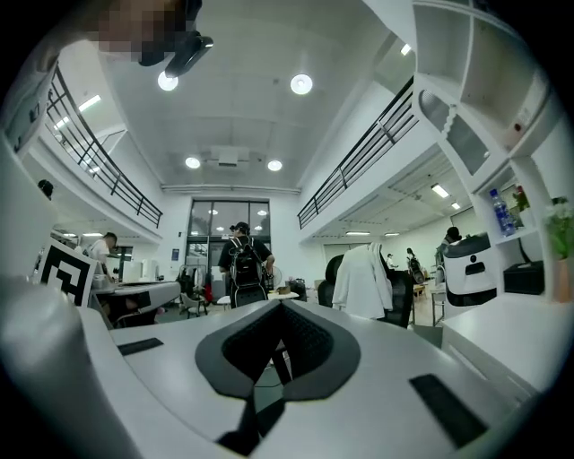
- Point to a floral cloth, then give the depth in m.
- I don't see a floral cloth.
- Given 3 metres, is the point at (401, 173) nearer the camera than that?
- Yep.
